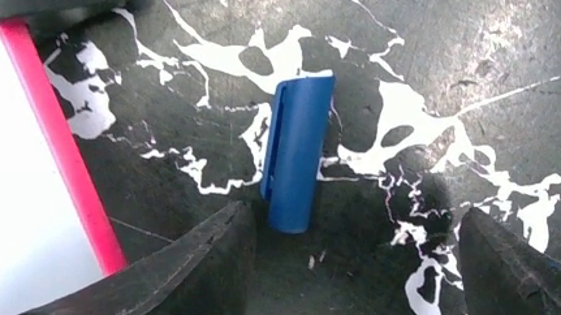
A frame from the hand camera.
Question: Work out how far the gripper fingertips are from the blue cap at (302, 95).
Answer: 3.4 cm

